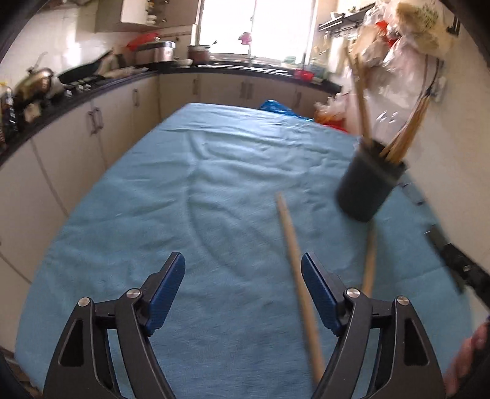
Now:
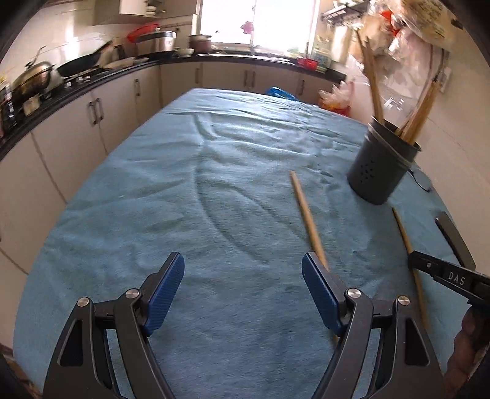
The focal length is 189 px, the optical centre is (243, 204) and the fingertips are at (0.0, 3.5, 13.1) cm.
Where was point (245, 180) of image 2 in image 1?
[234, 201]
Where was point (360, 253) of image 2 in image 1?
[341, 272]
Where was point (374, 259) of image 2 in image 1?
[355, 277]
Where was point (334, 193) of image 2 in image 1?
[320, 213]
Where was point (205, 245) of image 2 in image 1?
[193, 263]
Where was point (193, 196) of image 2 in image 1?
[184, 216]
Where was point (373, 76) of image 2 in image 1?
[361, 97]
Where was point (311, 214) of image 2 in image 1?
[294, 234]
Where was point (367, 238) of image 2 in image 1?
[349, 257]
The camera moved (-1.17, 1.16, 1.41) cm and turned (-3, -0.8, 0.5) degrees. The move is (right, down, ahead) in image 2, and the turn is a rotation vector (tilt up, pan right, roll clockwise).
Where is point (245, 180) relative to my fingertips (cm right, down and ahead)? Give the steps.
Match in image 1: (234, 201)
Lens distortion: small
Without the rotation = (234, 201) rotated by (3, 0.8, -0.5) degrees = (237, 191)
Disparity in y = 191 − 180 = 11 px
Pixels from centre = 191 − 204 = -13 px
Depth = (focal length × move down − pixels from centre × move ahead) / disparity = (189 × 1.16 − (-13) × 1.41) / 11 = (219.24 − (-18.33)) / 11 = 237.57 / 11 = 21.6 cm
Right of the camera = (x − centre x) × depth / focal length = (245 − 243) × 21.6 / 189 = 0.2 cm
Down from the camera = (y − centre y) × depth / focal length = (180 − 204) × 21.6 / 189 = -2.7 cm
Offset = (right, down, depth) − fingertips = (0.2, -2.7, 21.6) − (0.0, 3.5, 13.1) = (0.2, -6.2, 8.5) cm
Between the fingers? no
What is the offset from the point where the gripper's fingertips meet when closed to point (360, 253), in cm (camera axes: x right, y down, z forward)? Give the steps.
Match in image 1: (341, 272)
Lens distortion: too large to triangulate
Depth ≈ 15.9 cm
Right of the camera ≈ 11.8 cm
Down from the camera ≈ 5.0 cm
Offset = (right, down, depth) − fingertips = (11.8, 5.0, 15.9) − (0.0, 3.5, 13.1) = (11.8, 1.5, 2.8) cm
Between the fingers? no
